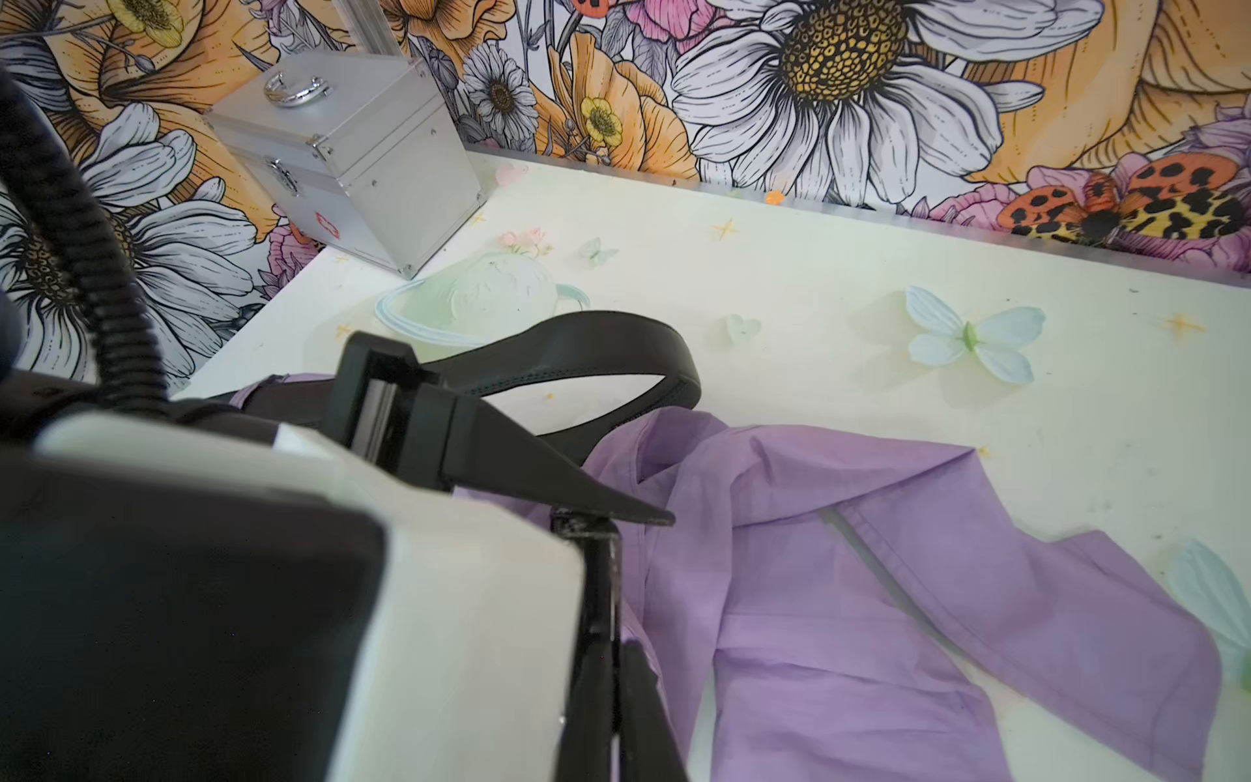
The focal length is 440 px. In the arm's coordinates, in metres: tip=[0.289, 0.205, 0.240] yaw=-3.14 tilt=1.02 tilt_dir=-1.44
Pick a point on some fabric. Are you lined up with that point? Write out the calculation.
Fabric: at (753, 595)
Going straight down, the gripper lands at: (617, 658)
Offset right in the picture ≈ 0.050 m
Offset up in the picture ≈ 0.046 m
Picture right, in the arm's axes = (cos(yaw), sin(yaw)) = (cos(-3.14), sin(-3.14)) = (-1.000, -0.002)
Picture up, in the arm's axes = (-sin(yaw), cos(yaw)) = (0.002, -1.000)
Move = offset right × picture right + offset up × picture up = 0.050 × (-1.000, -0.002) + 0.046 × (0.002, -1.000) = (-0.050, -0.046) m
New position = tip + move = (0.289, 0.205) + (-0.050, -0.046) = (0.239, 0.159) m
Length of the move = √((-0.050)² + (-0.046)²) = 0.068 m
Lined up (within 0.02 m)? 0.068 ≥ 0.02, so no
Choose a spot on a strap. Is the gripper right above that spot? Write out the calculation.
Strap: at (562, 346)
Going straight down, the gripper lands at: (617, 658)
Offset right in the picture ≈ -0.037 m
Offset up in the picture ≈ 0.122 m
Picture right, in the arm's axes = (cos(yaw), sin(yaw)) = (cos(-3.14), sin(-3.14)) = (-1.000, -0.002)
Picture up, in the arm's axes = (-sin(yaw), cos(yaw)) = (0.002, -1.000)
Move = offset right × picture right + offset up × picture up = -0.037 × (-1.000, -0.002) + 0.122 × (0.002, -1.000) = (0.037, -0.122) m
New position = tip + move = (0.289, 0.205) + (0.037, -0.122) = (0.326, 0.083) m
Length of the move = √(0.037² + (-0.122)²) = 0.127 m
Lined up (within 0.02 m)? 0.127 ≥ 0.02, so no
